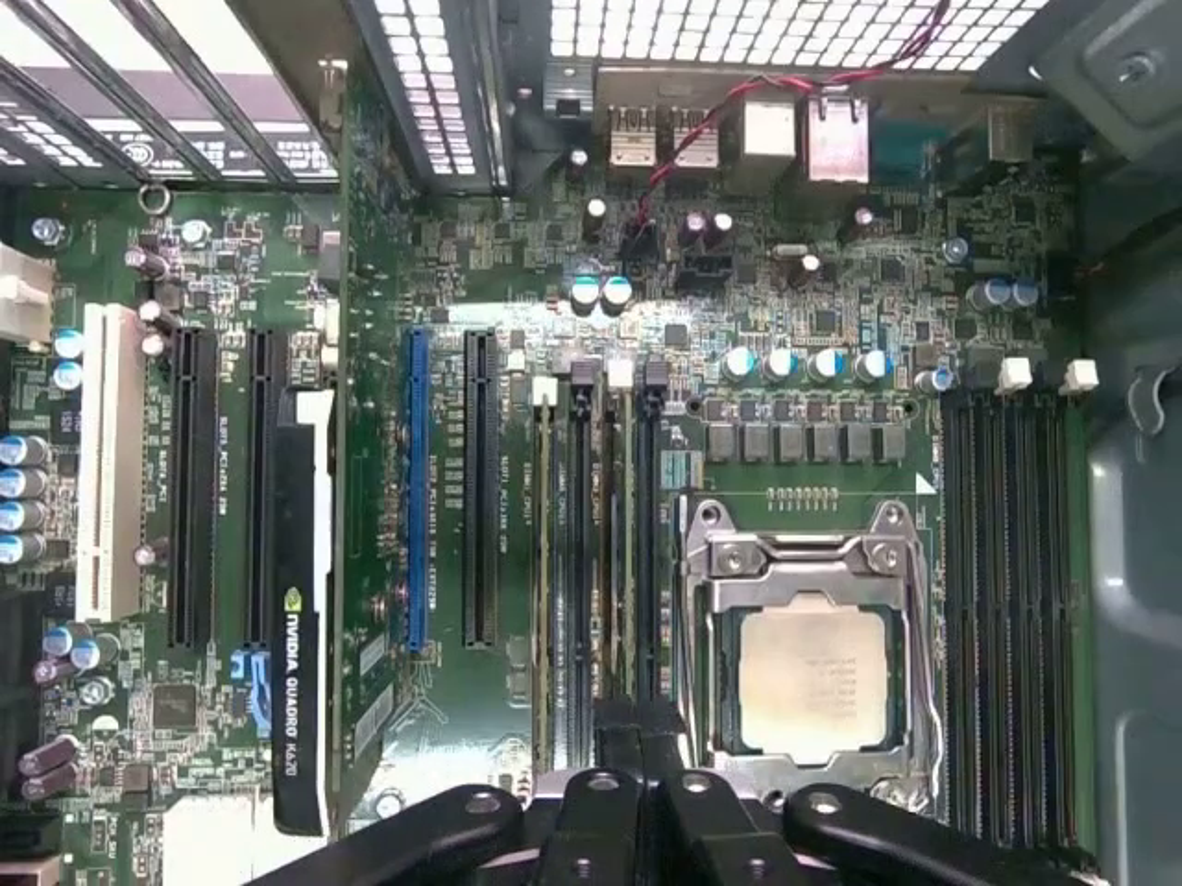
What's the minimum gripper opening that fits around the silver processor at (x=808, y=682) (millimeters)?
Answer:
44 millimeters
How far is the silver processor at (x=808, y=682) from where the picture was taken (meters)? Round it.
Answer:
0.21 meters
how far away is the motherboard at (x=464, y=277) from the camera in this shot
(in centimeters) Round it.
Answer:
22 centimeters
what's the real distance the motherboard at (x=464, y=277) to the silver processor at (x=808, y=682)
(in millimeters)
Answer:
155 millimeters
